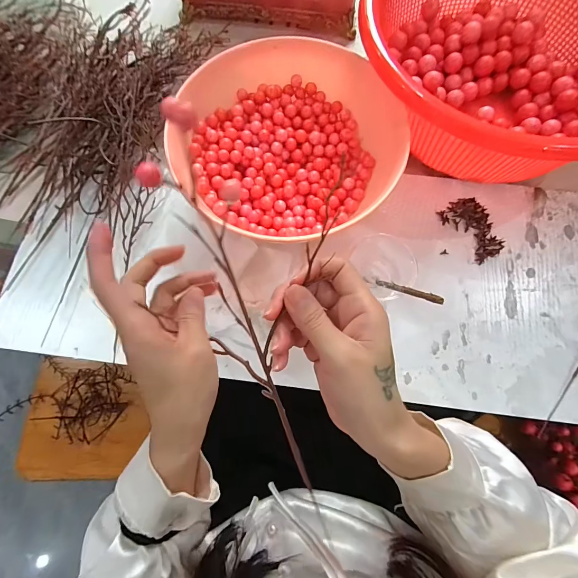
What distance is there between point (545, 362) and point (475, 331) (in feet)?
0.244

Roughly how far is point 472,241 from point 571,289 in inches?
4.70

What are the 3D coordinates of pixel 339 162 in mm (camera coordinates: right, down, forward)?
(63, -158, 402)

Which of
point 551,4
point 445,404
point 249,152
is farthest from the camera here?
point 551,4

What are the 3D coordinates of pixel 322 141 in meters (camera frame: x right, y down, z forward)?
(0.041, -0.181, 0.394)

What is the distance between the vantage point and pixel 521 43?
16.13 inches

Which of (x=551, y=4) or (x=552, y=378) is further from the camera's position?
(x=551, y=4)

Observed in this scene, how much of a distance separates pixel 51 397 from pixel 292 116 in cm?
64.1

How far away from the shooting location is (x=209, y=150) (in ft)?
1.202

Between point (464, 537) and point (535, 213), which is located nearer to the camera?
point (464, 537)

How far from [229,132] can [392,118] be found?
0.181m

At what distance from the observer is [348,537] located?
0.303m

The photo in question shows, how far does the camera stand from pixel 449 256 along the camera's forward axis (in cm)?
37.7

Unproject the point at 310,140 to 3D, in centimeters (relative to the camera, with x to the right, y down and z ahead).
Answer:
(2.6, -17.9, 38.7)

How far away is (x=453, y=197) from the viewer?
1.301ft

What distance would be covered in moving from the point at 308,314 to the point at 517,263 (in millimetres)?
306

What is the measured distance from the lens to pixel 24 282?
37.5cm

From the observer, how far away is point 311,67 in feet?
1.231

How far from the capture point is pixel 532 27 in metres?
0.399

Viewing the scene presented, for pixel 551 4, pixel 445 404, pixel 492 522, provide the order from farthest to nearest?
pixel 551 4 → pixel 445 404 → pixel 492 522

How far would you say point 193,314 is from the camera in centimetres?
23.9

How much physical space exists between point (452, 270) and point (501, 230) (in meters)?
0.081
